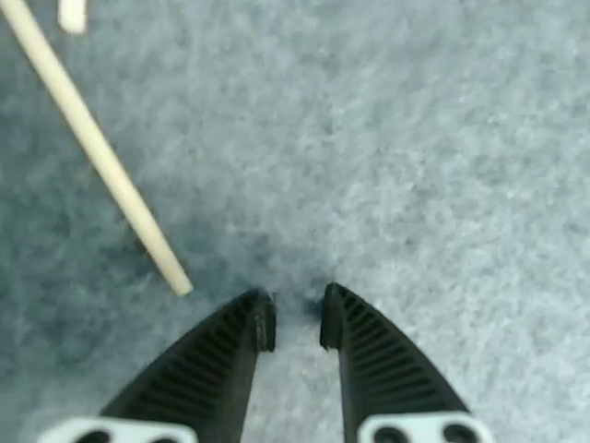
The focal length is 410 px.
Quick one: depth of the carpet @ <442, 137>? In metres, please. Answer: Its depth is about 0.114 m.
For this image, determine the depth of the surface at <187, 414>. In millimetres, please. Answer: Its depth is about 80 mm.
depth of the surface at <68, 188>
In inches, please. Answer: 4.2 in or so.
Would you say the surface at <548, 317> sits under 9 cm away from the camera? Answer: No
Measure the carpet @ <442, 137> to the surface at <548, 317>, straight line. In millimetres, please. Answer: 61 mm or so.
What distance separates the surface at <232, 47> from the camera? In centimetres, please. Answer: It's about 10.8 cm away.
